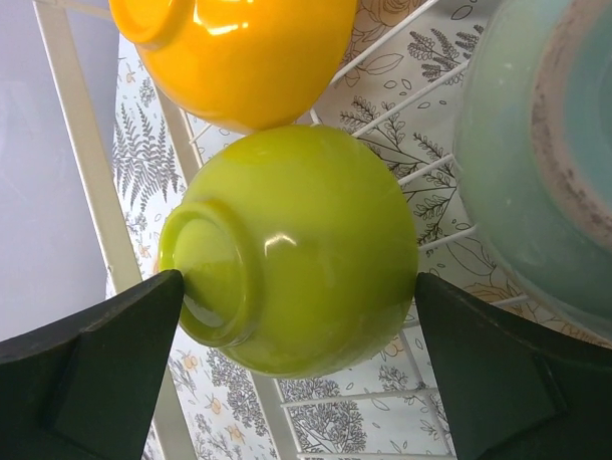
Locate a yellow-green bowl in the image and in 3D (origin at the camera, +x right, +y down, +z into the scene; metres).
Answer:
(300, 251), at (-0.002, 0.007, 0.123)

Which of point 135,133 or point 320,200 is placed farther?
point 135,133

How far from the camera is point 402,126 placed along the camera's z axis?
19.4 cm

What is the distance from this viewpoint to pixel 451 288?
0.124 metres

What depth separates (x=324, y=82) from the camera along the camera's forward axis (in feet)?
0.544

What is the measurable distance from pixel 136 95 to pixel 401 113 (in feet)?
0.872

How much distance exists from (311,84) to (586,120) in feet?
0.378

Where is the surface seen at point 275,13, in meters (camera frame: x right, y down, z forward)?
(-0.011, -0.076, 0.138)

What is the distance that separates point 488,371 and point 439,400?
119 mm

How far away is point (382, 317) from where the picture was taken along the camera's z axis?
136 millimetres

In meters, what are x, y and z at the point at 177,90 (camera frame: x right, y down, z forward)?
(-0.053, -0.057, 0.161)

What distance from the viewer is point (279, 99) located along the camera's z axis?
6.33 inches

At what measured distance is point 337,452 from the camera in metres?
0.247

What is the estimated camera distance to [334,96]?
0.217m

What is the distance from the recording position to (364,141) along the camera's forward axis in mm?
209

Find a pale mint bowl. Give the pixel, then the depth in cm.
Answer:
(561, 161), 6.4 cm

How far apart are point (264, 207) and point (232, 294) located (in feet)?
0.099

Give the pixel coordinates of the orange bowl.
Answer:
[240, 50]

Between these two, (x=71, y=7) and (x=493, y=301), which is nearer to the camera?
(x=493, y=301)

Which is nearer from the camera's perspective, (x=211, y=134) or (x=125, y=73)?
(x=211, y=134)
